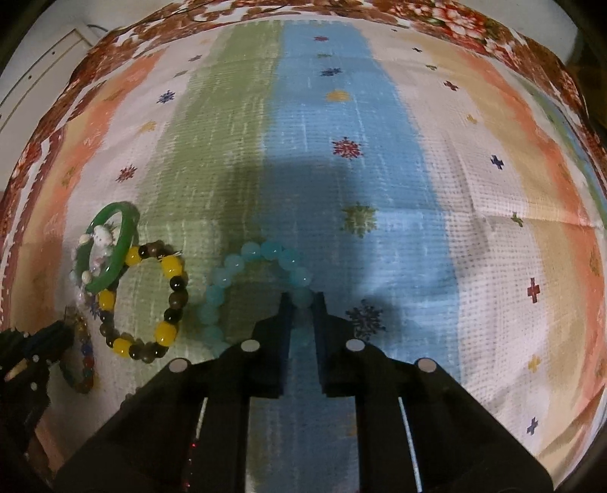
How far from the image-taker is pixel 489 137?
159 millimetres

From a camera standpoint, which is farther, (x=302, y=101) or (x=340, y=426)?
(x=302, y=101)

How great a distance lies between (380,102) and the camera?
0.561 ft

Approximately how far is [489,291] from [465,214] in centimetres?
5.5

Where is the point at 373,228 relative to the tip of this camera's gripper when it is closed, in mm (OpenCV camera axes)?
(39, -46, 2)

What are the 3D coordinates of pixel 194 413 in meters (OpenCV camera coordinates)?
(-0.036, 0.055, 0.055)

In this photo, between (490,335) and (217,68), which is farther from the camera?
(217,68)

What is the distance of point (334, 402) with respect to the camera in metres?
0.10

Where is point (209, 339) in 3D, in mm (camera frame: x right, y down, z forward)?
(-52, 52, 113)

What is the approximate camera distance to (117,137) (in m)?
0.18

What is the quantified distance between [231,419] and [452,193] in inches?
6.84

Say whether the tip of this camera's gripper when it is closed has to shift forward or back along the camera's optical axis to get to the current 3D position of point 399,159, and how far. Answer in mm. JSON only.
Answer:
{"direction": "forward", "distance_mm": 19}

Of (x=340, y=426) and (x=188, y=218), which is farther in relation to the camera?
(x=188, y=218)

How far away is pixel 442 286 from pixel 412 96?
0.18 meters

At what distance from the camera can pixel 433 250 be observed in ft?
0.41

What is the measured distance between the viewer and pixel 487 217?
0.13 meters

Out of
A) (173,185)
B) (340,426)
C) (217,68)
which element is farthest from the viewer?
(217,68)

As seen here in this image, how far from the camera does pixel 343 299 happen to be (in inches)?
4.69

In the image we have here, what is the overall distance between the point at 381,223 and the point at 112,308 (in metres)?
0.19

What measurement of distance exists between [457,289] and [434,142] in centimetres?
11.6

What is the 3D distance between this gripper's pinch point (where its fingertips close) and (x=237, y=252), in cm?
5.1

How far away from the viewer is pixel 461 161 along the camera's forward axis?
0.15m

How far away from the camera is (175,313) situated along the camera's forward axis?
114 mm

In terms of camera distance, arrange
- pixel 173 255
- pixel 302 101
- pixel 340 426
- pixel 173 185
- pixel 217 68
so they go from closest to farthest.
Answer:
pixel 340 426
pixel 173 255
pixel 173 185
pixel 302 101
pixel 217 68

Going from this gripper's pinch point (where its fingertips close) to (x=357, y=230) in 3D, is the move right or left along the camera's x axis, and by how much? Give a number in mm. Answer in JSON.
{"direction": "right", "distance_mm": 30}

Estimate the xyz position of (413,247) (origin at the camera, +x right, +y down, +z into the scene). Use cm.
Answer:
(6.4, 0.1, 12.6)

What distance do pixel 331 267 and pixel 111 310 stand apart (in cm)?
15.3
